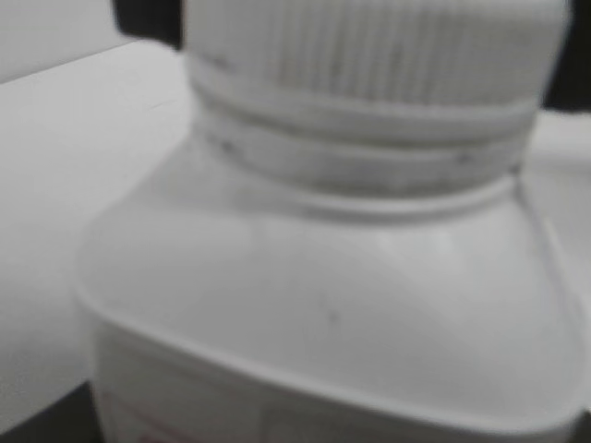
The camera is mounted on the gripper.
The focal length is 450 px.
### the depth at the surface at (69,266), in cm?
Maybe 18.9 centimeters.

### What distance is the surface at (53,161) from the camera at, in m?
Maybe 0.268 meters.

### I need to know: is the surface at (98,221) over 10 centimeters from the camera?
yes

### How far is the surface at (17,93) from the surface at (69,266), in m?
About 0.248 meters.

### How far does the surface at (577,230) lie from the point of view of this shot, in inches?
Approximately 9.1 inches.

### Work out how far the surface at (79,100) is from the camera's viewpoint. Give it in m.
I'd estimate 0.363 meters.

